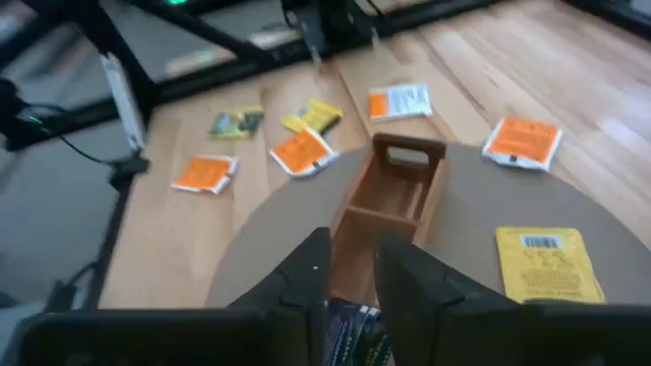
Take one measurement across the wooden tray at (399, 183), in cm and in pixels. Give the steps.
Actual span ≈ 7.4 cm
Edge pixels: (343, 204), (427, 232)
Span in pixels = sqrt((427 - 343)^2 + (232 - 204)^2) = 89 px
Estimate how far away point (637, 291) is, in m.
0.245
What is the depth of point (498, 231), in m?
0.297
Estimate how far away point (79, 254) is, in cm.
41.1
